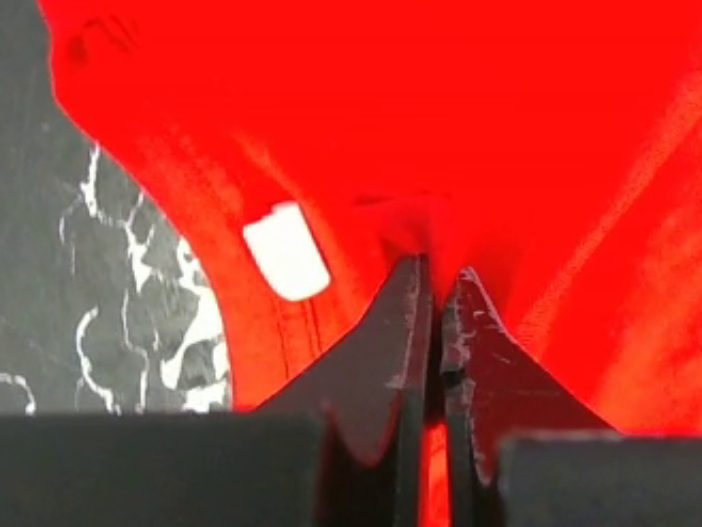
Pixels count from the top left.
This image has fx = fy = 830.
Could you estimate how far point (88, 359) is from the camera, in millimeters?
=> 274
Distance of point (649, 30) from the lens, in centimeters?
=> 21.5
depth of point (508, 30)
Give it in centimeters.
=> 21.9
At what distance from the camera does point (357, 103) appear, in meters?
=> 0.222
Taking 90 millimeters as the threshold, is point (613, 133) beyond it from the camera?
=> Yes.
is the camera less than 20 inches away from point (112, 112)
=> Yes.
